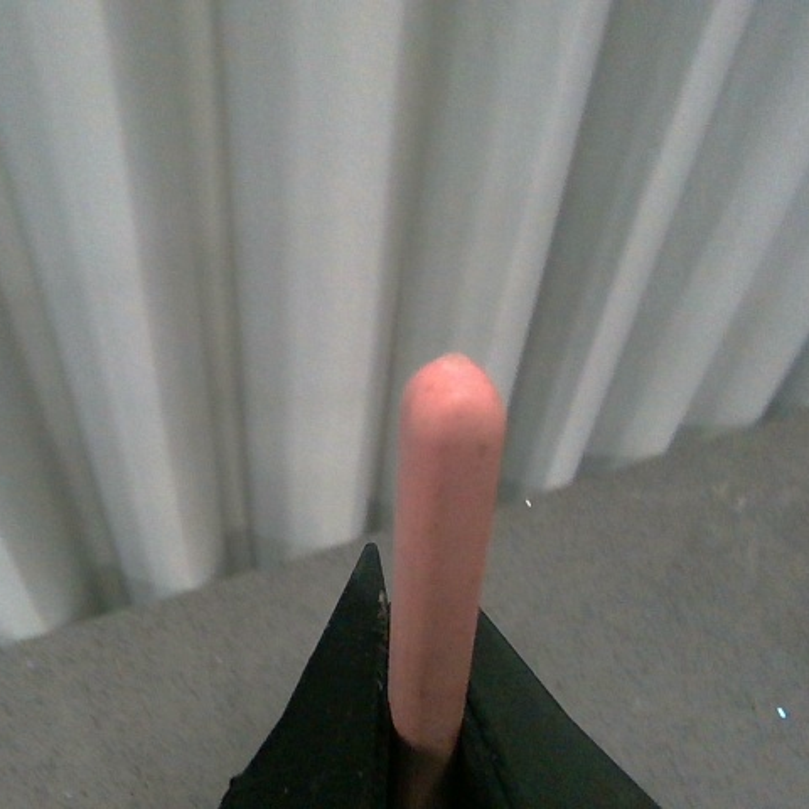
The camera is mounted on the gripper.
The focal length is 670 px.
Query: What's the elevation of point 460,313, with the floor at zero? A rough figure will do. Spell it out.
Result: Nineteen centimetres.
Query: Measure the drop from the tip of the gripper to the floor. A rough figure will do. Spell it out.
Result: Thirty-six centimetres.
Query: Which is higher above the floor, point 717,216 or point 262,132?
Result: Point 262,132.
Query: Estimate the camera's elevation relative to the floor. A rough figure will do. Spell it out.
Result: Forty-five centimetres.
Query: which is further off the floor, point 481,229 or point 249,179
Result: Point 249,179.
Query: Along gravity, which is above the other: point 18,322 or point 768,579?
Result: Point 18,322.
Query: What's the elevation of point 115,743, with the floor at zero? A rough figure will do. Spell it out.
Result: Zero centimetres.
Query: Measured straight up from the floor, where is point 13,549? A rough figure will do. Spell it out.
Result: Nine centimetres.
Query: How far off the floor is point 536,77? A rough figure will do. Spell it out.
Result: Thirty-five centimetres.
